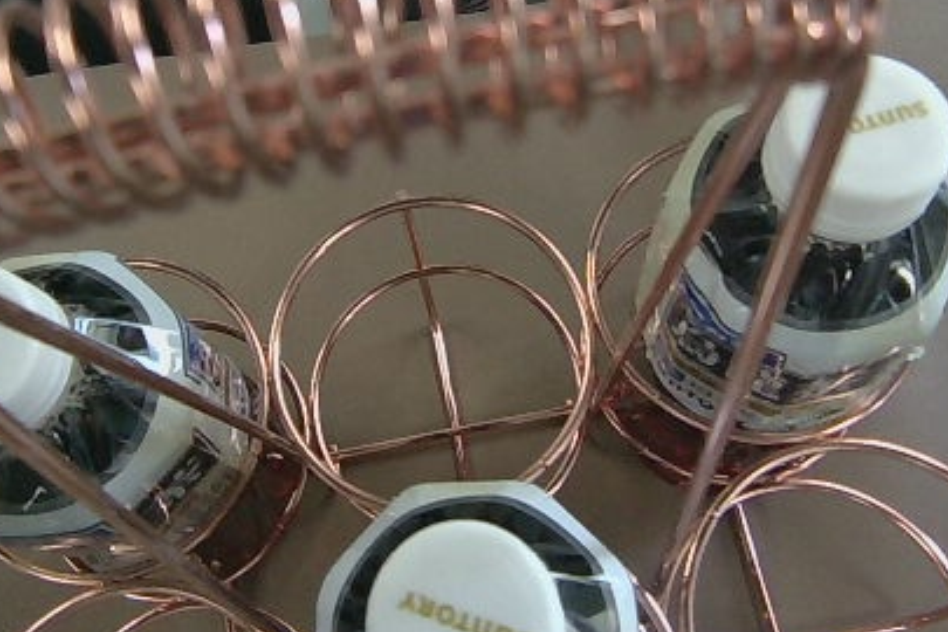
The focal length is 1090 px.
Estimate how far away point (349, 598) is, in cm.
19.9
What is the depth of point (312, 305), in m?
0.42
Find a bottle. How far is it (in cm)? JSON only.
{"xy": [474, 614], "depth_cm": 16.3}
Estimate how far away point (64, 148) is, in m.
0.08
